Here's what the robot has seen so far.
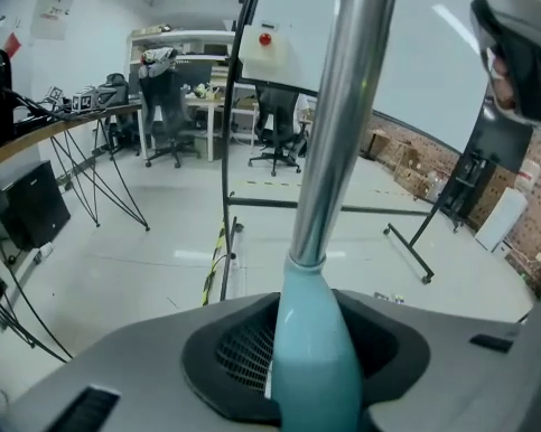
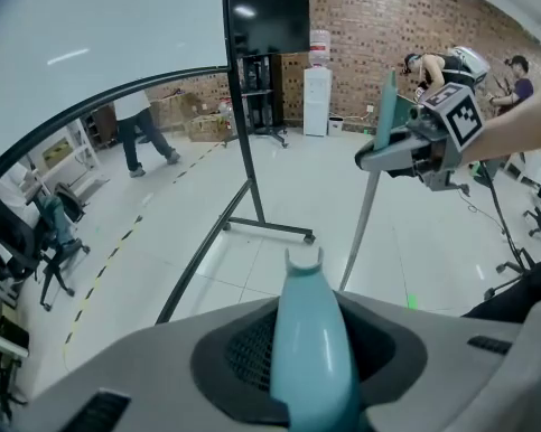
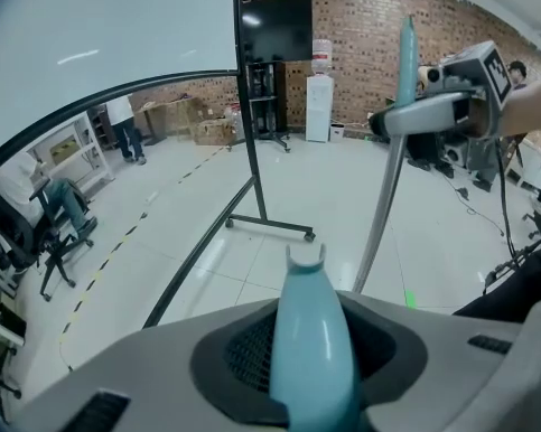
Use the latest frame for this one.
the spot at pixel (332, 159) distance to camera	1.68 m
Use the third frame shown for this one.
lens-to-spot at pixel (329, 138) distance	2.10 m
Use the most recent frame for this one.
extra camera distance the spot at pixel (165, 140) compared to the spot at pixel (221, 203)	1.75 m
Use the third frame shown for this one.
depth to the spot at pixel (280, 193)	1.31 m
